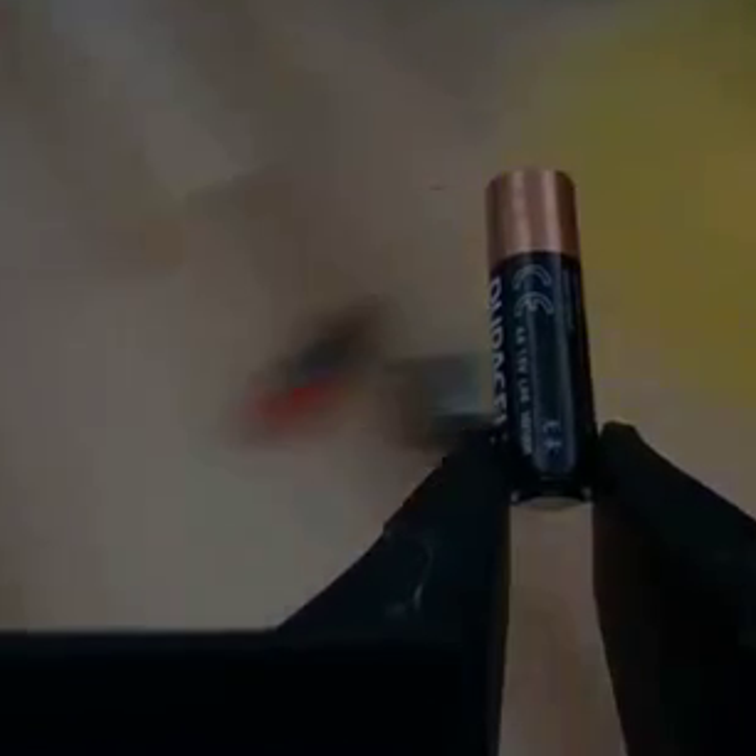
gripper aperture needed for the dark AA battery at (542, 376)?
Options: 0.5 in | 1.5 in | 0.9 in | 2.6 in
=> 0.5 in
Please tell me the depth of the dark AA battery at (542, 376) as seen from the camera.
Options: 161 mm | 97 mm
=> 97 mm
